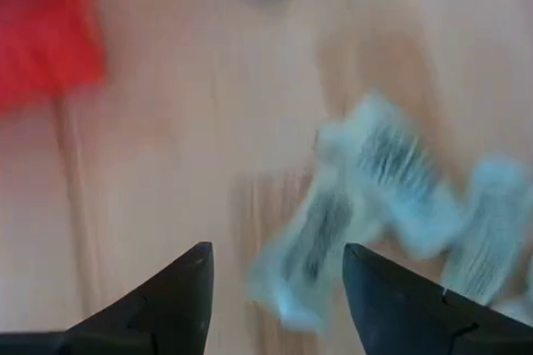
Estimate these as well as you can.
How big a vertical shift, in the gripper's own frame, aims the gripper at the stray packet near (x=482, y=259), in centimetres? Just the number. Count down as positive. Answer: 0.5
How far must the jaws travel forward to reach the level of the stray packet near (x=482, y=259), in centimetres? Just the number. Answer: 0.8
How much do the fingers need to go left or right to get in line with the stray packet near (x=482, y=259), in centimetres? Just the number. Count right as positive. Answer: 6.8
